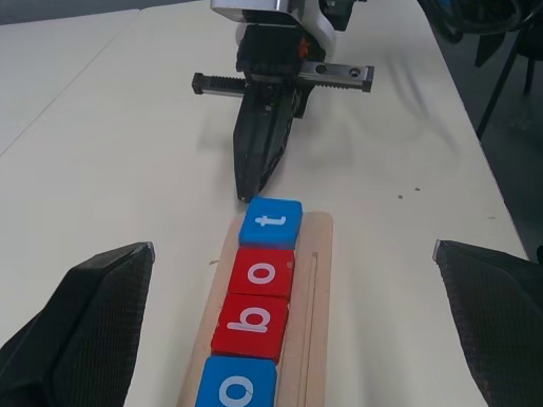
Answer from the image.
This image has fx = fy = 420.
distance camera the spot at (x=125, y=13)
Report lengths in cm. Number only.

64.1

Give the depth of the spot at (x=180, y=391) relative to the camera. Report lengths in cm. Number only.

16.4

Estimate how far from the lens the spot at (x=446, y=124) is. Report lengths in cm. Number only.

30.5

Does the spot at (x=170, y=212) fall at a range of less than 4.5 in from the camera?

No

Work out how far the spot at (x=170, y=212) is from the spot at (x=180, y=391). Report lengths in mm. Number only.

126

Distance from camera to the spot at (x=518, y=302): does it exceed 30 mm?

Yes

